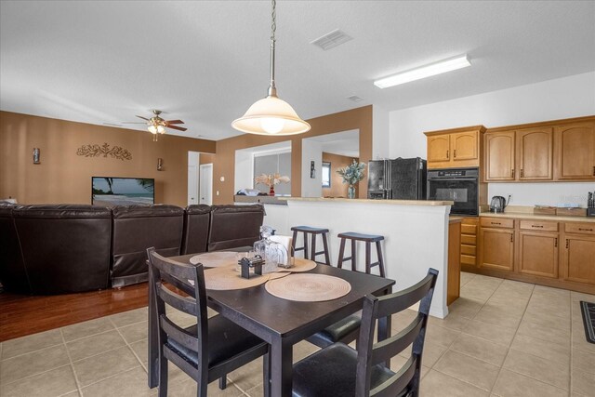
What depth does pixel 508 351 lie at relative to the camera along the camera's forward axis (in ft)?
6.89

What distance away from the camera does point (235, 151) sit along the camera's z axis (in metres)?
8.24

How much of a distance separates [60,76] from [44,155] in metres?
3.14

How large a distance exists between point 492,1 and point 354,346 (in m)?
3.09

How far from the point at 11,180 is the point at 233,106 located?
4961 mm

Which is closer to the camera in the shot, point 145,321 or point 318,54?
point 145,321

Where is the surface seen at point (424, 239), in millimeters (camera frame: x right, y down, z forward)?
(1257, 405, 2834)

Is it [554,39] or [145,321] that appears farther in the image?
[554,39]

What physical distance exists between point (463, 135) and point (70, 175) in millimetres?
8109

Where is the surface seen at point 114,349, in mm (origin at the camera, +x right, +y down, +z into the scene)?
(-1305, 1076, 2043)

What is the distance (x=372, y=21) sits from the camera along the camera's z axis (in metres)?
2.74

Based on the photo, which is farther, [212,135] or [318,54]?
[212,135]

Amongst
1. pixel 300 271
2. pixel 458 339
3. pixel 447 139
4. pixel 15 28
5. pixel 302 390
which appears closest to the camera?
pixel 302 390

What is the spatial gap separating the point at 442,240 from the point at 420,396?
4.78ft

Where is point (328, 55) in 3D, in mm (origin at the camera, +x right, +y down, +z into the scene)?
(372, -1711, 3418)

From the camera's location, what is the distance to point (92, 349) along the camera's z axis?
2.04 metres

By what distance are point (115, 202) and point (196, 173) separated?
3209mm

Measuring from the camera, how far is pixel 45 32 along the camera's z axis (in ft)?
9.86

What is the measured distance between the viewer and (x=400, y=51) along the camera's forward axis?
3.29m

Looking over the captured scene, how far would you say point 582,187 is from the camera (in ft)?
12.5

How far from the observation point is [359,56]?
3.42 meters

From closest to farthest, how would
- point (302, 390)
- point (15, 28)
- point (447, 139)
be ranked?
point (302, 390)
point (15, 28)
point (447, 139)

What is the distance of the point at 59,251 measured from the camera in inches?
115
